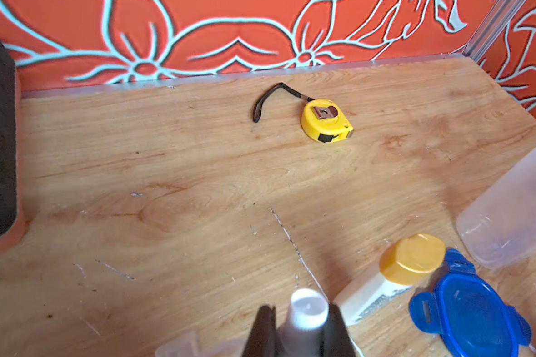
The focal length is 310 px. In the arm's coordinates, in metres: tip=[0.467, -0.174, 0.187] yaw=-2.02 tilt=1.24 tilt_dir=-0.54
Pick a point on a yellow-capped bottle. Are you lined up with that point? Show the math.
Yellow-capped bottle: pixel (408, 262)
Where the gripper would land, going straight down: (303, 321)
Gap right in the image ≈ 0.079 m
Gap up in the image ≈ 0.049 m
Image right, in the arm's axes = (cos(yaw), sin(yaw)) = (cos(-2.02), sin(-2.02)) = (-0.434, -0.901)
Image up, in the arm's axes = (-sin(yaw), cos(yaw)) = (0.901, -0.434)
Move = gap right × image right + gap up × image up = 0.079 × (-0.434, -0.901) + 0.049 × (0.901, -0.434) = (0.010, -0.092) m
New position = tip + move = (0.467, -0.174) + (0.010, -0.092) = (0.477, -0.266) m
Distance to move = √(0.010² + (-0.092)²) = 0.093 m
Lined up (within 0.02 m)? 0.093 ≥ 0.02, so no
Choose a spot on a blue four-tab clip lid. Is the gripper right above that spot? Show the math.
Blue four-tab clip lid: pixel (463, 311)
Where the gripper would land, going straight down: (303, 321)
Gap right in the image ≈ 0.204 m
Gap up in the image ≈ 0.067 m
Image right, in the arm's axes = (cos(yaw), sin(yaw)) = (cos(-2.02), sin(-2.02)) = (-0.434, -0.901)
Image up, in the arm's axes = (-sin(yaw), cos(yaw)) = (0.901, -0.434)
Move = gap right × image right + gap up × image up = 0.204 × (-0.434, -0.901) + 0.067 × (0.901, -0.434) = (-0.028, -0.213) m
New position = tip + move = (0.467, -0.174) + (-0.028, -0.213) = (0.439, -0.387) m
Distance to move = √((-0.028)² + (-0.213)²) = 0.215 m
Lined up (within 0.02 m)? 0.215 ≥ 0.02, so no
